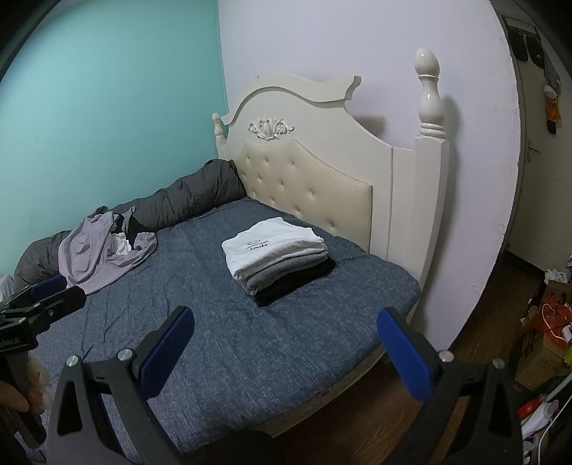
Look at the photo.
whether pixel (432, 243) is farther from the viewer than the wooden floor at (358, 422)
no
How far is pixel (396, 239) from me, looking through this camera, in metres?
about 0.506 m
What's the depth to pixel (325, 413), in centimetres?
about 59.7 cm
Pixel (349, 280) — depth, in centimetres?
about 49.8 cm
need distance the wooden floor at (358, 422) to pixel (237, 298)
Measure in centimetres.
about 60.1 cm
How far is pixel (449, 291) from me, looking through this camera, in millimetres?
about 474 mm
